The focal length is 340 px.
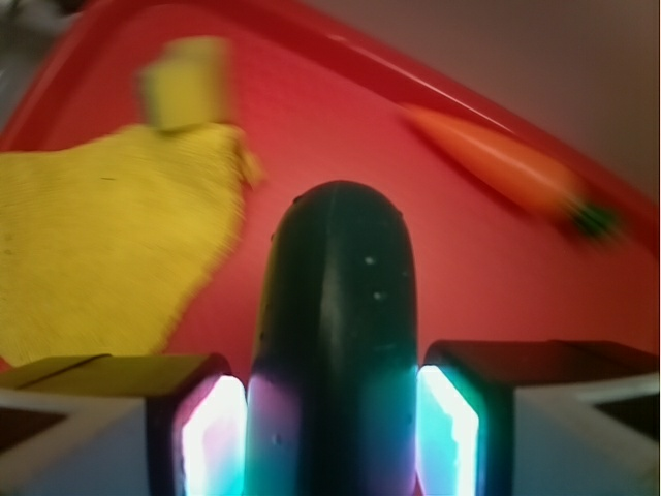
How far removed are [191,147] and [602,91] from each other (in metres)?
0.247

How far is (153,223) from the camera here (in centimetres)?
17.3

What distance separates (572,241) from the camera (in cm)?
18.6

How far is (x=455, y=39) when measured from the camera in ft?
0.618

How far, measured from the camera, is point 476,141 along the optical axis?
17.3cm

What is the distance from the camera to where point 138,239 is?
0.565ft

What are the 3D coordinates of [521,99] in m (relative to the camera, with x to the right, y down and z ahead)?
(0.117, -0.087, 0.185)

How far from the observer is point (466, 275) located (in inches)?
7.20

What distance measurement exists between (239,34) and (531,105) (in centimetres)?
17.2

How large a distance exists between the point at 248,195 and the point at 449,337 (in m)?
0.132

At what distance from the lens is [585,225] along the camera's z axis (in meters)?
0.173

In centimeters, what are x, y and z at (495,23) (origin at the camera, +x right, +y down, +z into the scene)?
(11.0, -13.9, 19.2)

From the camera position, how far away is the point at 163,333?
17.6 centimetres

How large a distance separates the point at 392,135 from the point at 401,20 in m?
0.069

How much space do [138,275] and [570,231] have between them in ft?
0.783

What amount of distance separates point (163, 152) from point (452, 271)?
165mm

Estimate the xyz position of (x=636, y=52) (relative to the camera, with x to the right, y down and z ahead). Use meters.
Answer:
(0.218, -0.136, 0.195)

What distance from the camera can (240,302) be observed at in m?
0.179
